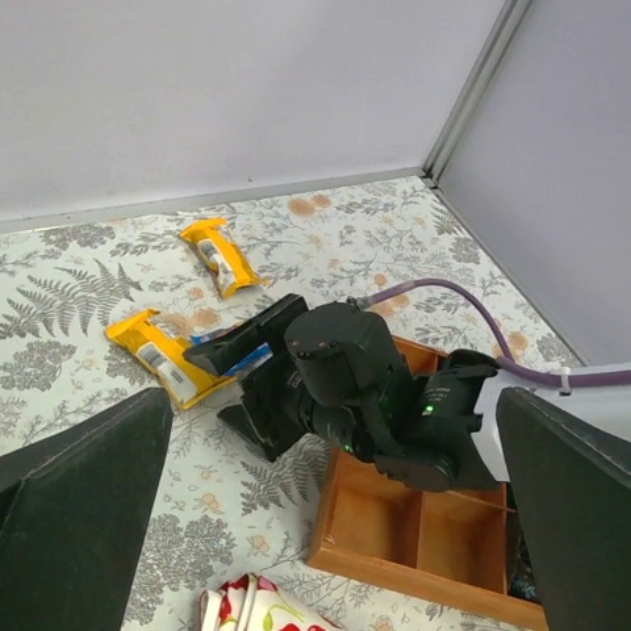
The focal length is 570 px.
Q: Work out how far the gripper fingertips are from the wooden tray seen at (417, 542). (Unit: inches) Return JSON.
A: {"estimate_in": 16.4}
